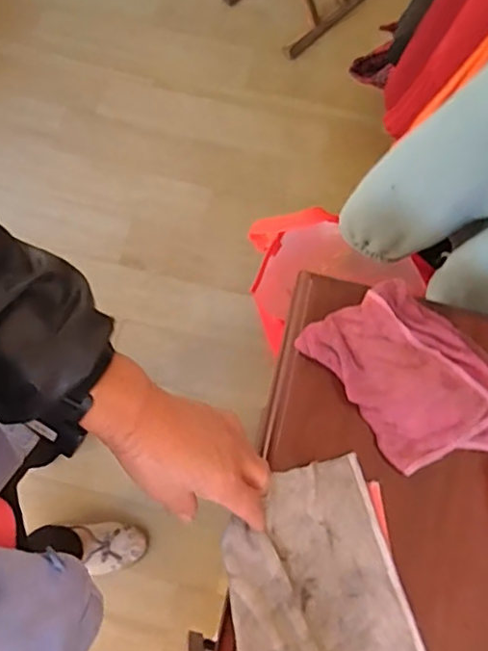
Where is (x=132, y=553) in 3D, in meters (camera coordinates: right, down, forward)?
(-0.219, 0.443, 1.157)

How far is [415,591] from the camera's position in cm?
49.6

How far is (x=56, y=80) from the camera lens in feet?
4.92

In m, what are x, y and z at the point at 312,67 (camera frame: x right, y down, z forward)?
(0.170, -0.652, 1.520)

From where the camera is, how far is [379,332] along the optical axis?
20.50 inches

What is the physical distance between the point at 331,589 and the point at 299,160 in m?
1.18

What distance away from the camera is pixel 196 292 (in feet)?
4.31

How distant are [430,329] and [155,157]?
111.0cm

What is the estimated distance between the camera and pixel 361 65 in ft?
4.53

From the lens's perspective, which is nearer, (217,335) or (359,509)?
(359,509)

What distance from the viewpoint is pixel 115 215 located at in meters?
1.43

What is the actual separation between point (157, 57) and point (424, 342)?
128.1 cm

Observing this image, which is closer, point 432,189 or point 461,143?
point 461,143

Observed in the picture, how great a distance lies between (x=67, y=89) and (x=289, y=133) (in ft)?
1.92

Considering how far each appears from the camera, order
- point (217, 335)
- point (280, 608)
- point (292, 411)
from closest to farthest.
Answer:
point (280, 608)
point (292, 411)
point (217, 335)

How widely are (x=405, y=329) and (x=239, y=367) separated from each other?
0.83m

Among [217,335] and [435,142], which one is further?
[217,335]

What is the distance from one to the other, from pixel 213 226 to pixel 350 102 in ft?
1.56

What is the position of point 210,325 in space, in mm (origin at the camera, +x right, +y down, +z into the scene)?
(-77, -2, 1328)

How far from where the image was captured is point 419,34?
83.2 cm

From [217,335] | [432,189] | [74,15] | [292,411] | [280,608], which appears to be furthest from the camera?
[74,15]

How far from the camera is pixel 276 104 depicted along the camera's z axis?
151.8 cm

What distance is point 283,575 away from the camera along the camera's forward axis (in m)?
0.47
